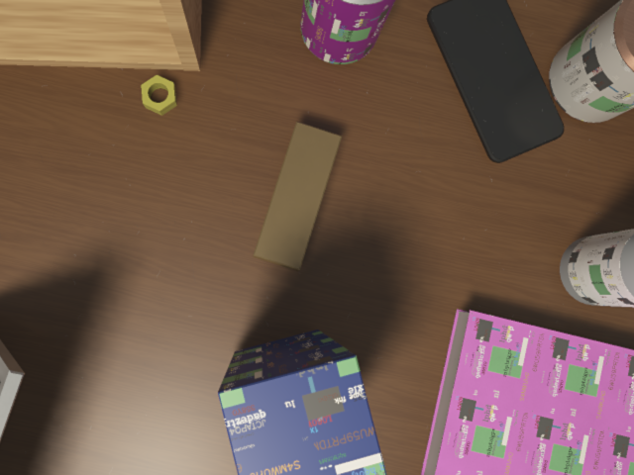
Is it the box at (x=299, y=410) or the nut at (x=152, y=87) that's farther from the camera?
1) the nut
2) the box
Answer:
1)
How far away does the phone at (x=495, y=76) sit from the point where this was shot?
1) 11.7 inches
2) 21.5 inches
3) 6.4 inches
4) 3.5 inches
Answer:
2)
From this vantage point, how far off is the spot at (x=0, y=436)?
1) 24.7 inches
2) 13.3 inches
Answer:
2)
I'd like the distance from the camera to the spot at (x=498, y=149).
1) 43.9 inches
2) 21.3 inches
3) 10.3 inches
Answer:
2)
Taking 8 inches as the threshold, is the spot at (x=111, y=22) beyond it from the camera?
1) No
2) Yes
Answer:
2)
